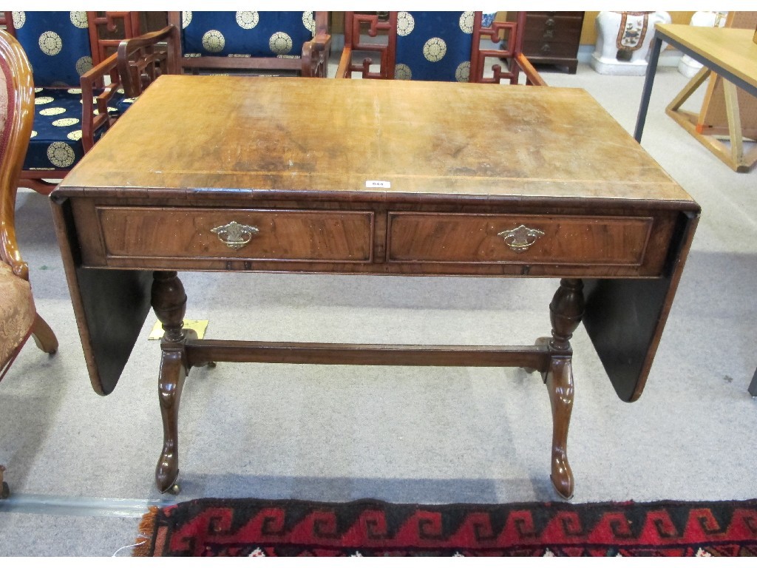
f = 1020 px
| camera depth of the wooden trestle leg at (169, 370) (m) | 2.06 |
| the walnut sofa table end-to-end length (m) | 1.09 |
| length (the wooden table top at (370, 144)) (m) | 1.07 |
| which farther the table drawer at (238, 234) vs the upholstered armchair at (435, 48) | upholstered armchair |
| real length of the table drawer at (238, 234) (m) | 0.45 |
